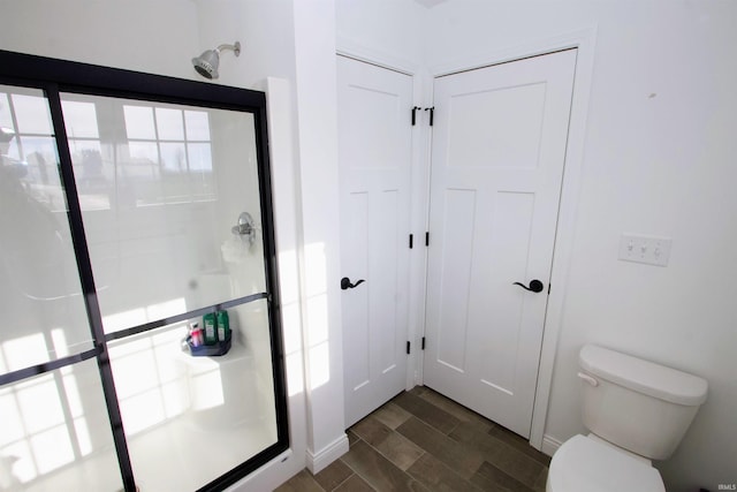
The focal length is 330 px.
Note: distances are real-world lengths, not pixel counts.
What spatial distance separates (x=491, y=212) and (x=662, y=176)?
0.74 meters

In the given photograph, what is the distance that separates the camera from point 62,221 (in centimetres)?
151

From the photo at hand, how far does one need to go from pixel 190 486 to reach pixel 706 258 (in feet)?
7.92

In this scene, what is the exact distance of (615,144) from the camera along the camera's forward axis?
1.45m

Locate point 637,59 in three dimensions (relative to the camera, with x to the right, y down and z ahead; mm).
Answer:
(1093, -758, 1351)

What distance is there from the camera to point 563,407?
1764mm

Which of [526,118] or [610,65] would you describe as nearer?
[610,65]

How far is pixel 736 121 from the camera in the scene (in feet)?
3.91

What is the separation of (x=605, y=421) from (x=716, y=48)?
59.3 inches

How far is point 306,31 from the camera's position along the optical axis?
1.34 metres

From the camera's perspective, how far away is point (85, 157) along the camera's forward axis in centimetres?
169

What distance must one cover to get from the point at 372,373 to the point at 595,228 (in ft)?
4.88

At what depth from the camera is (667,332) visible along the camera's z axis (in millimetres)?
1414

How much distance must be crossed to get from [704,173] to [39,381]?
3.04m

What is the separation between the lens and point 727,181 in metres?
1.23

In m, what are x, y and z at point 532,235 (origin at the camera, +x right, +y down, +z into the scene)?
(0.86, -0.05, 1.75)

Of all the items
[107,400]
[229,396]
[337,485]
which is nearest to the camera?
[107,400]

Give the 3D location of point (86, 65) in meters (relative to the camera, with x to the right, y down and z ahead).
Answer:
(-0.84, -0.54, 0.99)

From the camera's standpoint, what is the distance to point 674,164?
133 cm

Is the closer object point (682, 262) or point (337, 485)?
point (682, 262)

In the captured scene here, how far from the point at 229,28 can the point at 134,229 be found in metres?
1.21

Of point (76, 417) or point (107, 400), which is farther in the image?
point (76, 417)

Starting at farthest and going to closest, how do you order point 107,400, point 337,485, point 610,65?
1. point 337,485
2. point 610,65
3. point 107,400
